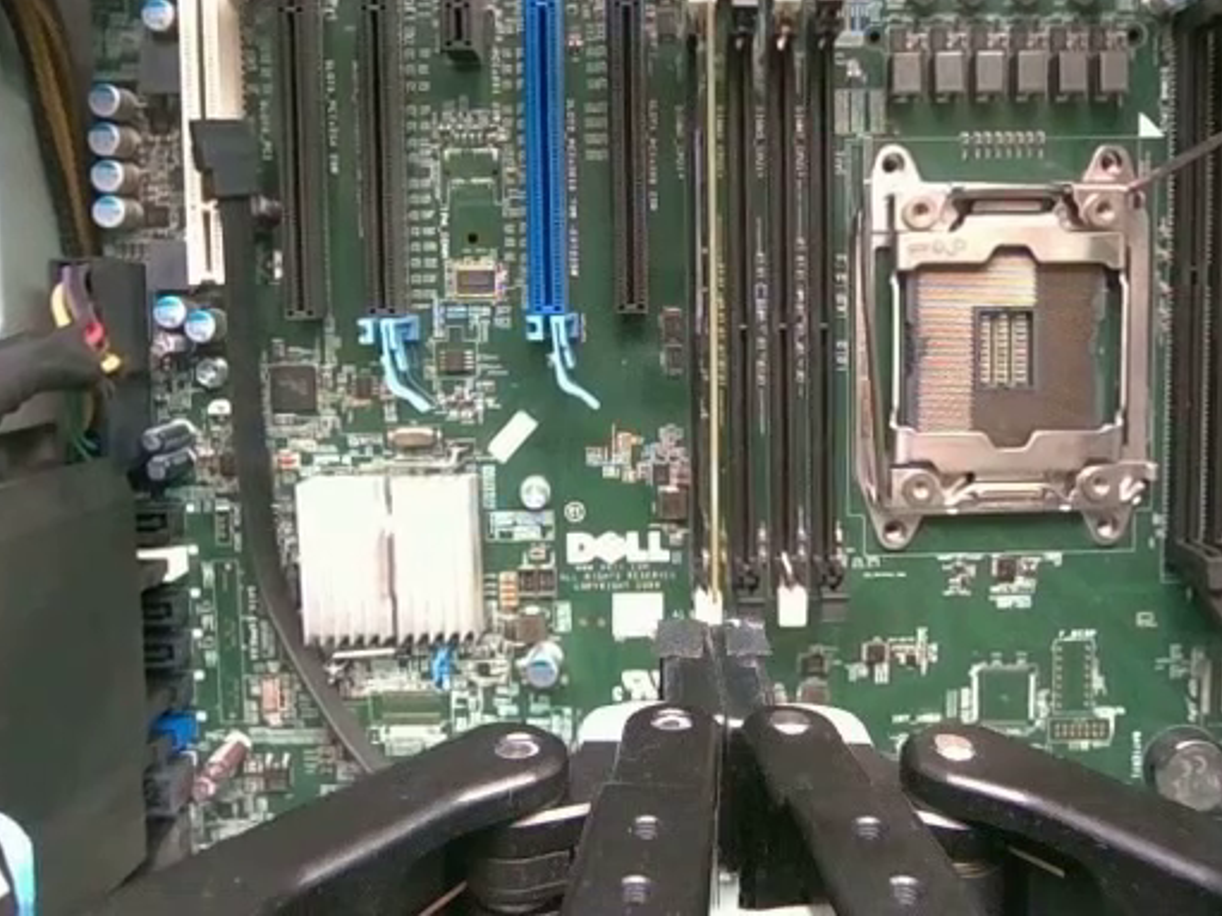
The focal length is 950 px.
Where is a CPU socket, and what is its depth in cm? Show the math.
Pixel: (1003, 292)
Opposite edges: (1001, 185), (1007, 513)
Apparent span = √((1007 - 1001)² + (513 - 185)²) = 328 px
True span ≈ 8.4 cm
Distance = focal length × true span / apparent span = 950 × 8.4 / 328 = 24.3 cm
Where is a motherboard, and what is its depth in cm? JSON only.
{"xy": [732, 269], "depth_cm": 24.0}
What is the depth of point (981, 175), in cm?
24.1
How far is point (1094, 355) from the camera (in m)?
0.24
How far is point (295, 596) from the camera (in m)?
0.24
